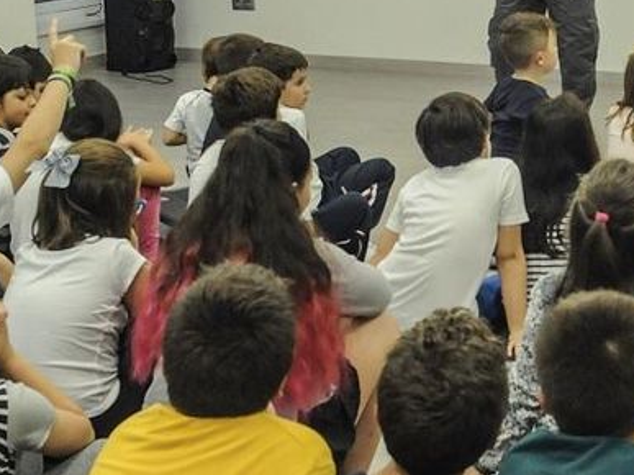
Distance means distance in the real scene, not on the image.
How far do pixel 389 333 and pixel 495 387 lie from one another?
5.16ft

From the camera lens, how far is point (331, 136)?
835 centimetres

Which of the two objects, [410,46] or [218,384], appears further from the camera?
[410,46]

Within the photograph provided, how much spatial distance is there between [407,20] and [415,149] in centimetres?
233

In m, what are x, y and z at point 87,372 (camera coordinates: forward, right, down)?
(3.81, -0.45, 0.27)

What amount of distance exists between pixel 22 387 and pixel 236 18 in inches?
302

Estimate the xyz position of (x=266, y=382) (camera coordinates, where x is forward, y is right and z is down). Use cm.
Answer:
(267, -7, 20)

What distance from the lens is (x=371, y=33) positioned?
1036 centimetres

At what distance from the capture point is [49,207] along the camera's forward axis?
3827mm

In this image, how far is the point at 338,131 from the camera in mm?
8474

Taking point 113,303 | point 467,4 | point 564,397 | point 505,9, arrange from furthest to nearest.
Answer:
1. point 467,4
2. point 505,9
3. point 113,303
4. point 564,397

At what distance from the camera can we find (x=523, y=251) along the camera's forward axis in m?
4.89

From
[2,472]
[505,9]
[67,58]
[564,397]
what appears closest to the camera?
[564,397]

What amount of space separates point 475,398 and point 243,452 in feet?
1.08

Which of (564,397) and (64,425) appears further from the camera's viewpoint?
(64,425)

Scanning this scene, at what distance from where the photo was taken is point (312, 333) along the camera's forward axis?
11.9ft

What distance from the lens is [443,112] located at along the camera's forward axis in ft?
15.1

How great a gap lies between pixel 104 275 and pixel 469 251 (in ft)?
3.75

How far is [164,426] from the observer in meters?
2.68

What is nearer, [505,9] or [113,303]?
[113,303]

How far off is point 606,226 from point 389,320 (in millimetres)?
971

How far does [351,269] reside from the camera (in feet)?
12.8

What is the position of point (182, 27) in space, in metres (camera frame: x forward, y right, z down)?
(10.94, -0.76, -1.21)
